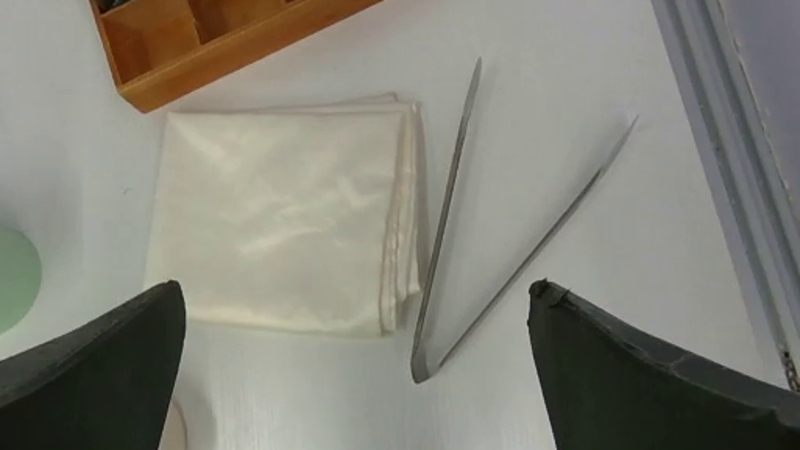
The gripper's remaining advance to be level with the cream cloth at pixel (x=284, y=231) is 23.9 centimetres.
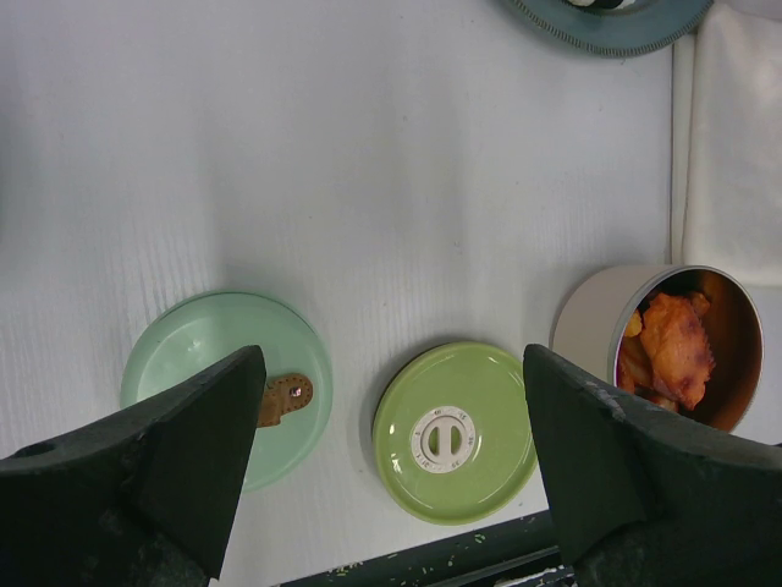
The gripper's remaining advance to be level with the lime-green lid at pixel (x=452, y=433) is 4.0 centimetres.
